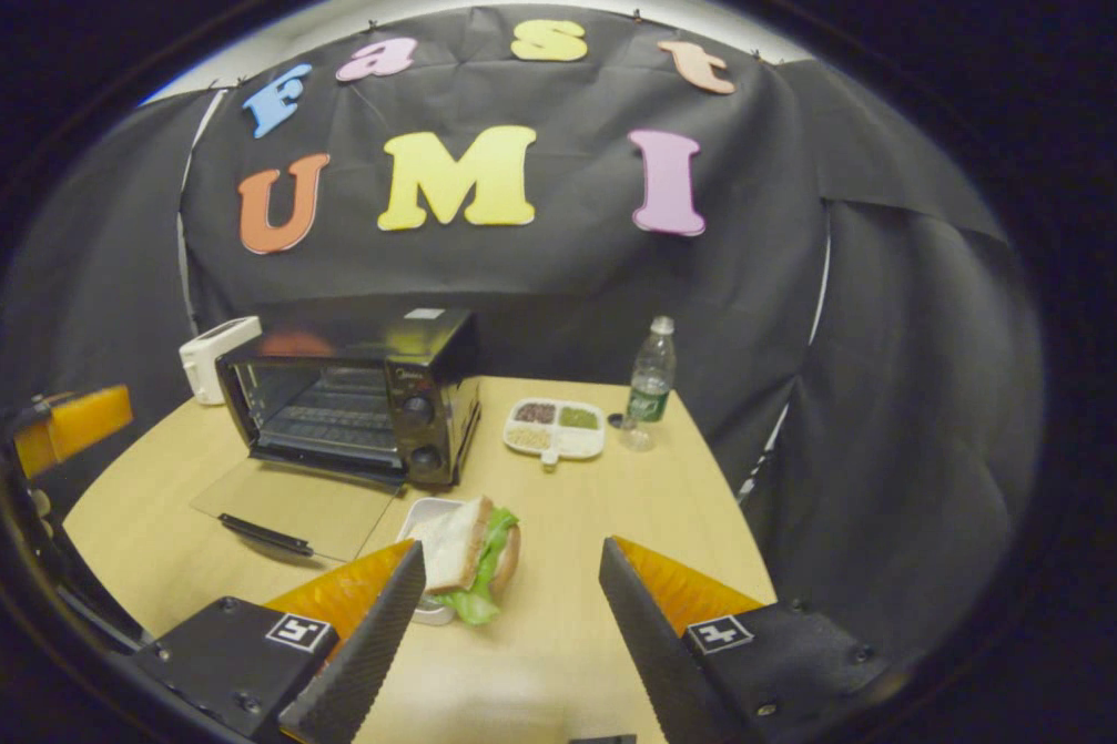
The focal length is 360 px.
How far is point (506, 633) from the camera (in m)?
0.270
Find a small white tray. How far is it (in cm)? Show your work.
Position in the image: (571, 441)
Edges: (505, 427), (604, 439)
Size in the image = sqrt((604 - 505)^2 + (439 - 427)^2) = 100 px
Actual size: about 16.3 cm
Depth = focal length * actual size / size in the image = 360 * 16.3 / 100 = 58.7 cm
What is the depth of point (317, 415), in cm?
52.8
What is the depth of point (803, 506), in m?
0.637
